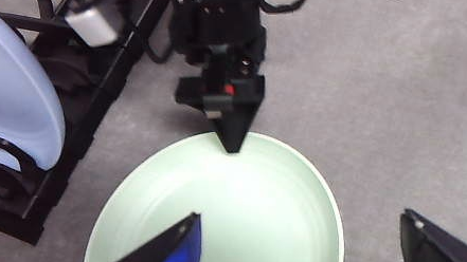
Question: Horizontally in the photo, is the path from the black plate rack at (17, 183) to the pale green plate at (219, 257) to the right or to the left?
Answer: Right

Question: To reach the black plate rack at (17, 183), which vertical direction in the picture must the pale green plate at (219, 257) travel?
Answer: Up

